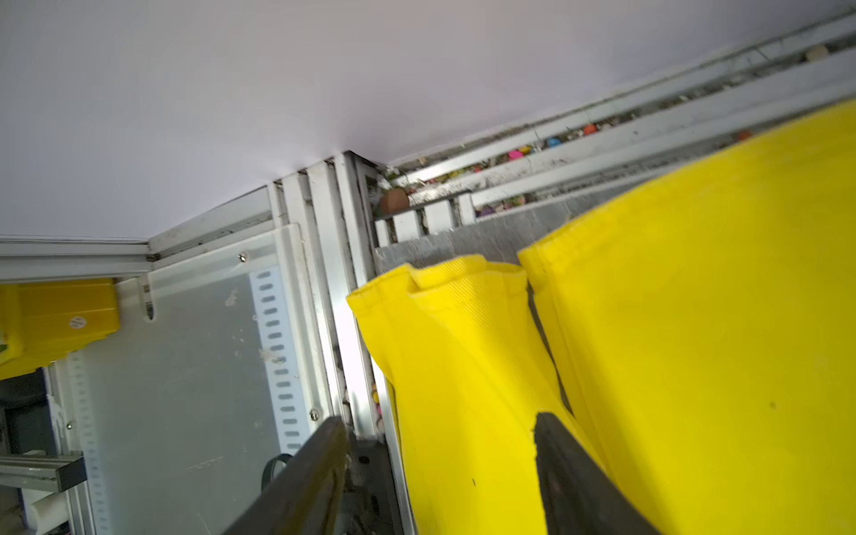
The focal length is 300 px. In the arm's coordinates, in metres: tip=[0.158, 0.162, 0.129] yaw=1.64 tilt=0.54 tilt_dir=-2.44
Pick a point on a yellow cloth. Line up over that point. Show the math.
Yellow cloth: pixel (447, 326)
Going straight down, the gripper lands at: (478, 353)
Offset right in the image ≈ -0.017 m
Offset up in the image ≈ 0.014 m
Image right, in the arm's axes = (cos(yaw), sin(yaw)) = (cos(1.64), sin(1.64)) = (-0.069, 0.998)
Image up, in the arm's axes = (-sin(yaw), cos(yaw)) = (-0.998, -0.069)
Move = offset right × image right + offset up × image up = -0.017 × (-0.069, 0.998) + 0.014 × (-0.998, -0.069) = (-0.013, -0.018) m
Goal = tip + move = (0.158, 0.162) + (-0.013, -0.018) = (0.145, 0.144) m
Distance to move = √((-0.013)² + (-0.018)²) = 0.022 m
Lined up before moving (within 0.02 m)? 0.022 ≥ 0.02, so no
